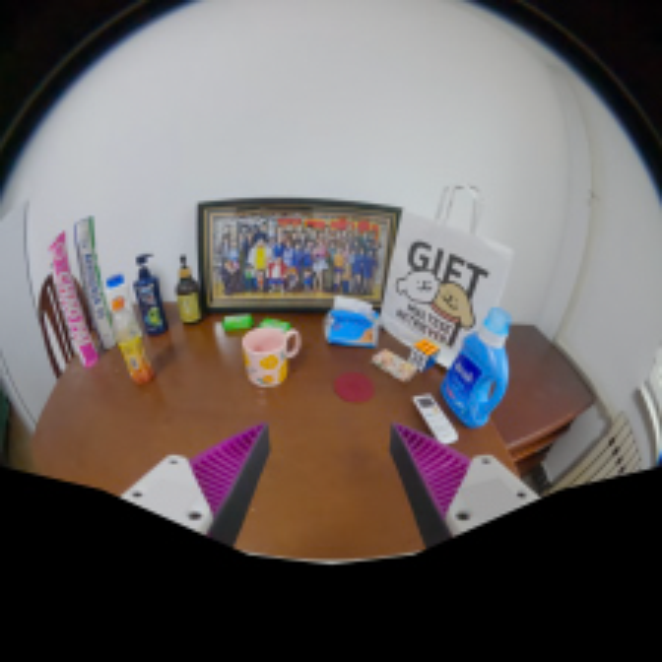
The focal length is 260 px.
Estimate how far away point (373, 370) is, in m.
0.612
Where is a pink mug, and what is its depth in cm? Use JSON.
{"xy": [264, 344], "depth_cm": 56.9}
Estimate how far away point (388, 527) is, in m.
0.293
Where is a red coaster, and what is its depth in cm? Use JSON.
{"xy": [353, 388], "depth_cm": 55.7}
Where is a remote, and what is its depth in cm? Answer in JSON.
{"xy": [438, 421], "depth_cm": 47.0}
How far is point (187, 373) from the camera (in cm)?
53.4
